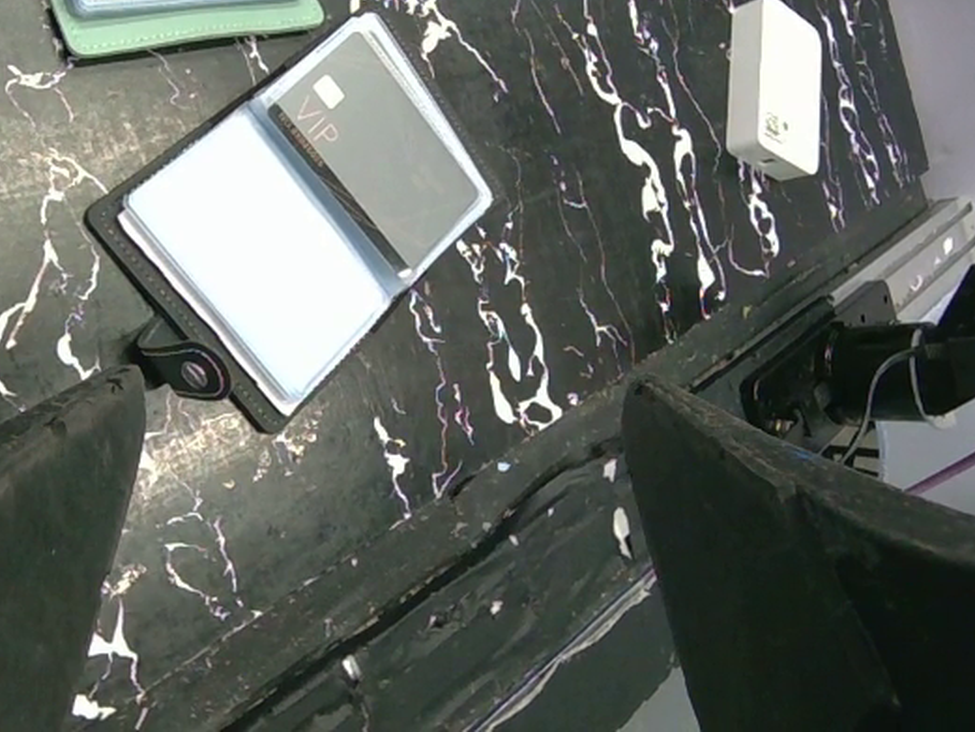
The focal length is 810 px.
Input: If you use the black card holder @ 178,349 as a reference, is the black-grey card on the left or the right in the photo?
Output: right
Input: In the image, should the black-grey card move up or down to reach the black card holder @ 178,349?
Output: down
